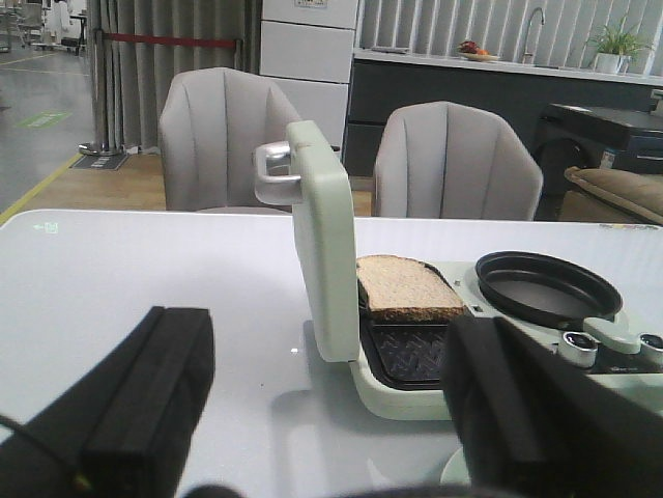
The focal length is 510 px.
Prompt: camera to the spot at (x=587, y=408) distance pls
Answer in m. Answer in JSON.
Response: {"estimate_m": 0.077}

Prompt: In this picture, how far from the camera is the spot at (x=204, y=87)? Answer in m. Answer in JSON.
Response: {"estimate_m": 1.663}

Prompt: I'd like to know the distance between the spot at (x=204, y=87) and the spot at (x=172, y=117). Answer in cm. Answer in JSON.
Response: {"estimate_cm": 17.7}

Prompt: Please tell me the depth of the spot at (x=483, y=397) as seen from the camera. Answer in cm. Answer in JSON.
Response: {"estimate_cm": 9.2}

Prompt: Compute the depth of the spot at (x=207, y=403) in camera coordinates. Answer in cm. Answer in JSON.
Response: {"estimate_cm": 47.7}

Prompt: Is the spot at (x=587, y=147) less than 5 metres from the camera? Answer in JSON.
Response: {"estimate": true}

